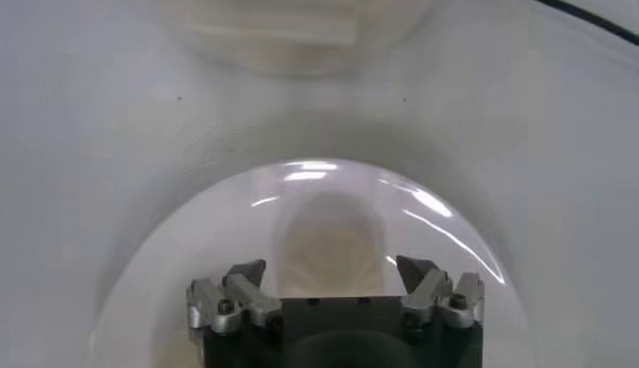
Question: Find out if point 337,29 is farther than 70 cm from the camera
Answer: no

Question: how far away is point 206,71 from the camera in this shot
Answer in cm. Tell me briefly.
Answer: Point 206,71 has a depth from the camera of 30.0 cm.

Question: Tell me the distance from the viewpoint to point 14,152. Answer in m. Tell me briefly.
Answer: The estimated depth of point 14,152 from the camera is 0.277 m.

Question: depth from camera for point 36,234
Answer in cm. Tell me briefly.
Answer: The camera sees point 36,234 at a depth of 26.9 cm.

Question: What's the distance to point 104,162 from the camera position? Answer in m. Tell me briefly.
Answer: The distance between the lens and point 104,162 is 0.281 m.

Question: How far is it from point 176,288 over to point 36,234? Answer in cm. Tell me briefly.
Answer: In the real scene, point 176,288 and point 36,234 are separated by 11.9 cm, point to point.

